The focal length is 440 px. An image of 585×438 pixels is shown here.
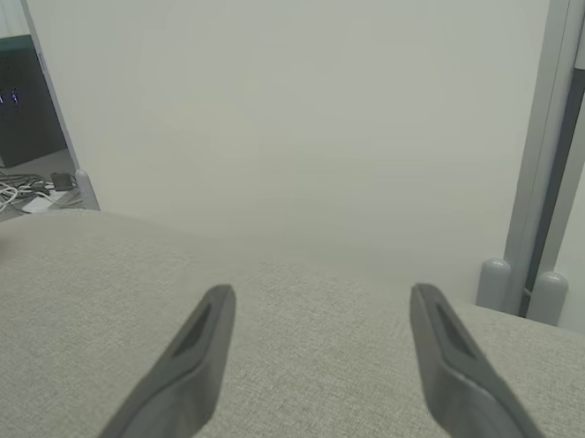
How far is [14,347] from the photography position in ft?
0.957

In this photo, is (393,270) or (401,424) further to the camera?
(393,270)

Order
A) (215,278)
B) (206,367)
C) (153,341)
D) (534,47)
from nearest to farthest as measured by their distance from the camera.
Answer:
(206,367) → (153,341) → (215,278) → (534,47)

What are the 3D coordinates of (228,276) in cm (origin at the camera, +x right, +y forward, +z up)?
(-5.5, 36.7, -4.9)

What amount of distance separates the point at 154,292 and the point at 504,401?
317 mm

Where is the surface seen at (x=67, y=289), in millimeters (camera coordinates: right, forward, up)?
(-185, 361, -58)

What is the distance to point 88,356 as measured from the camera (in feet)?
0.904

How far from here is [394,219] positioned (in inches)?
25.92

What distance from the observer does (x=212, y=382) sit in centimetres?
8.2

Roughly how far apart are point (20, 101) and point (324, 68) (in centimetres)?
171.7

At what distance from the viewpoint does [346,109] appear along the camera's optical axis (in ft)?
2.095

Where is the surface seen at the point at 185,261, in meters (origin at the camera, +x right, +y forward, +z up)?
(-0.098, 0.400, -0.039)

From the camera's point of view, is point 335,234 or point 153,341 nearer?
point 153,341

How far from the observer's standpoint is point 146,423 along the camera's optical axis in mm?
66

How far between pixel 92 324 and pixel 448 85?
477 millimetres

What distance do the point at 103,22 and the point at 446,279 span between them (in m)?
0.773

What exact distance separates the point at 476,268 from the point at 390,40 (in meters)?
0.334

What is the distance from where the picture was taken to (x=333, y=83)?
2.081 ft

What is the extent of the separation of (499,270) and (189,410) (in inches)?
23.55

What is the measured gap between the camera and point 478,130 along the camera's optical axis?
1.790 ft

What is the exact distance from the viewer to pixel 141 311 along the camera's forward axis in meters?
0.321

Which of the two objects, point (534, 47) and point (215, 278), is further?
point (534, 47)

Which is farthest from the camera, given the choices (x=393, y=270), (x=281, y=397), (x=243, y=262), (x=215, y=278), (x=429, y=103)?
(x=393, y=270)
